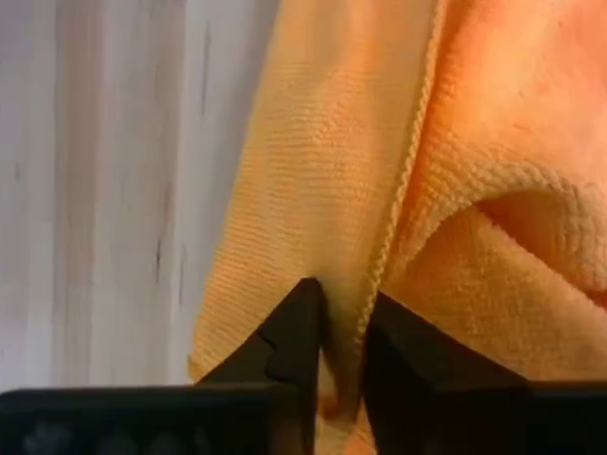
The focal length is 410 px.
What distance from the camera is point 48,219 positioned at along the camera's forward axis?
0.194m

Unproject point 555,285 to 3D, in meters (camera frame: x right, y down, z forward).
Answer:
(0.058, 0.013, 0.095)

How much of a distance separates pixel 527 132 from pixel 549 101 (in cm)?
1.2

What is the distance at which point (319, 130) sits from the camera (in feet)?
0.346

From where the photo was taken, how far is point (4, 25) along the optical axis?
0.671 feet

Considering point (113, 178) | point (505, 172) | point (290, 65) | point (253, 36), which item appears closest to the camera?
point (505, 172)

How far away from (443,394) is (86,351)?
0.179m

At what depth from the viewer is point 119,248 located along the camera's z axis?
0.582 feet

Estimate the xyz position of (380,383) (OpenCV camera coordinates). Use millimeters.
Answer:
(15, 31, 80)

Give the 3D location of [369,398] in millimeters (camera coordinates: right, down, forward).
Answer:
(14, 36, 87)

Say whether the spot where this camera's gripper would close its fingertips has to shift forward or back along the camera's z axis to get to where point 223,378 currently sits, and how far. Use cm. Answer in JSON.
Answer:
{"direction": "back", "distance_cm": 5.1}

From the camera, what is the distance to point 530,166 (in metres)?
0.093

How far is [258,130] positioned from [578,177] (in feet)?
0.278

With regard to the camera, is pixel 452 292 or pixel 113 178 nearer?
pixel 452 292

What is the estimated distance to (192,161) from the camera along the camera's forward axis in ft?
0.533

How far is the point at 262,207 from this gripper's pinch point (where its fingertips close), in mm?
34

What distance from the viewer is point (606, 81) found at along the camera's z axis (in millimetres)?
103

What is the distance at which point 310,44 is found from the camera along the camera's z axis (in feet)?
0.390

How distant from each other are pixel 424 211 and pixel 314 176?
0.028m

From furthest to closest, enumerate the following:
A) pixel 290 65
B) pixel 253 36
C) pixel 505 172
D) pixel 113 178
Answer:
1. pixel 113 178
2. pixel 253 36
3. pixel 290 65
4. pixel 505 172

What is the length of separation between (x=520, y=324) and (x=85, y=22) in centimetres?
20.9

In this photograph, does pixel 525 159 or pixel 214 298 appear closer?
pixel 525 159

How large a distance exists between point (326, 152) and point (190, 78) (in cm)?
8.8

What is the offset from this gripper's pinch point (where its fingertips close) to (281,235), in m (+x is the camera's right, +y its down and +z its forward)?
(-0.016, -0.016, 0.002)

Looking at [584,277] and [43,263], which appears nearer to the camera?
[584,277]

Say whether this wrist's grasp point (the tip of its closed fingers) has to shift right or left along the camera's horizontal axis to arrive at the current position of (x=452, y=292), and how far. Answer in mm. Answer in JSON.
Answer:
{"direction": "right", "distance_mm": 27}

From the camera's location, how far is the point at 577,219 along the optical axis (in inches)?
3.70
